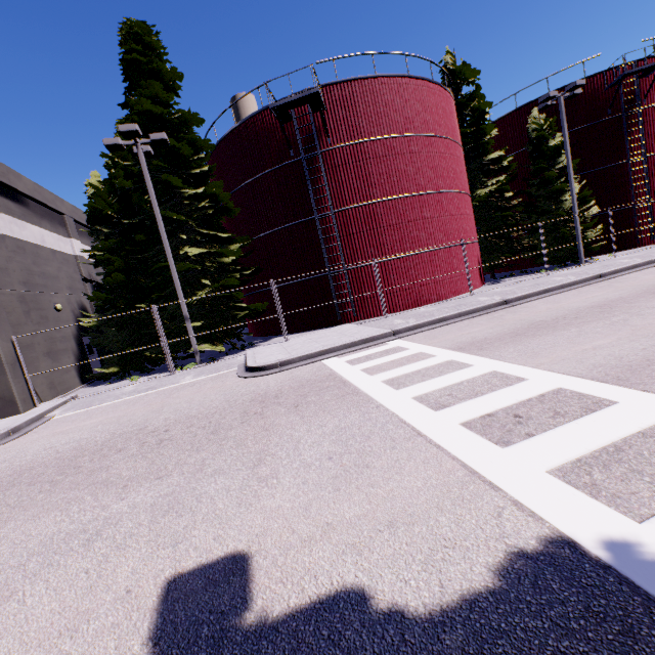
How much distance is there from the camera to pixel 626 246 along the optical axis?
23.6 meters

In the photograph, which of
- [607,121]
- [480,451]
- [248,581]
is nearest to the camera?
[248,581]

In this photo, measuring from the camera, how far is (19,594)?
3.34 m

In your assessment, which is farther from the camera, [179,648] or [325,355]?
[325,355]

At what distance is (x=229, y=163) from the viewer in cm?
1962

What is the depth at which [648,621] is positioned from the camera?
6.34 feet

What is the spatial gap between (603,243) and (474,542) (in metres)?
27.1

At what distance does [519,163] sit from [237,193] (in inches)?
865

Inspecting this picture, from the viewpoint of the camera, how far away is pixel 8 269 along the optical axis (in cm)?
1406

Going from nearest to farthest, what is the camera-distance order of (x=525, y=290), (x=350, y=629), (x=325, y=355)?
(x=350, y=629)
(x=325, y=355)
(x=525, y=290)

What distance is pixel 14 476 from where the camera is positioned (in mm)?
6742

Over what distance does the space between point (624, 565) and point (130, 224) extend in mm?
21142

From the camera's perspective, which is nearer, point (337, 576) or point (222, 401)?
point (337, 576)

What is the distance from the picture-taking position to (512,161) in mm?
26188

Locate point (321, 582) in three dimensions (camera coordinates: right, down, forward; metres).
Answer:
(-0.05, 2.09, 2.68)

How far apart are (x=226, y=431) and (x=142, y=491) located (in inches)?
72.9

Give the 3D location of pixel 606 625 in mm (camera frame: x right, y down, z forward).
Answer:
(1668, 1785, 1959)

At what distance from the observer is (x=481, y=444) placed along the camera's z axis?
409cm

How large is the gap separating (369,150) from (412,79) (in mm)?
4890

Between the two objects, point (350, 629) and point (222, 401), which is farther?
point (222, 401)

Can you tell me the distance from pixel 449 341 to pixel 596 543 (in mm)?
7396

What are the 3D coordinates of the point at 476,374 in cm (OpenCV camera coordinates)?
(296, 93, 652)

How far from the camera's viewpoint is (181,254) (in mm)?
16703
